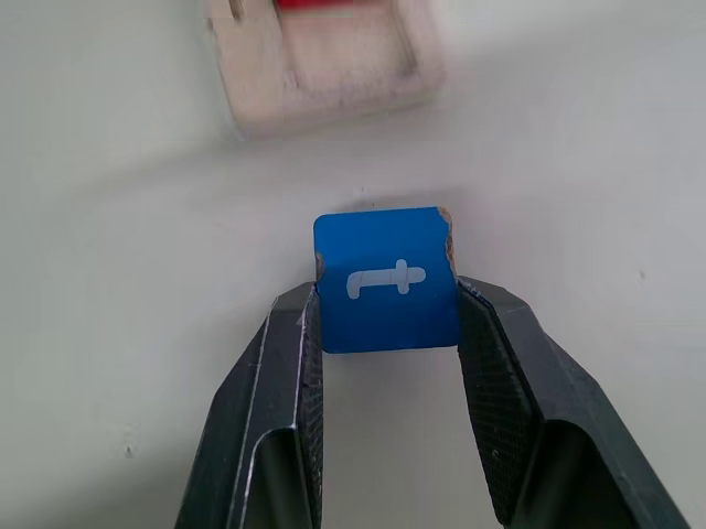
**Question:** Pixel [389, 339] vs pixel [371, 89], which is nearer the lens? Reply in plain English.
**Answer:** Pixel [389, 339], it seems.

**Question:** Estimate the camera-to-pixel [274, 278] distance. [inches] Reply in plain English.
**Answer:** 4.4 inches.

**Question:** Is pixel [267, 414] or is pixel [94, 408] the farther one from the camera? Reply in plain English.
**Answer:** Pixel [94, 408] is further.

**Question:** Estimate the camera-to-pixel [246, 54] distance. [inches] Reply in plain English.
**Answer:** I'd say 4.4 inches.

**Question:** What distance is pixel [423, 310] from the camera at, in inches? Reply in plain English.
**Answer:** It's roughly 3.6 inches from the lens.

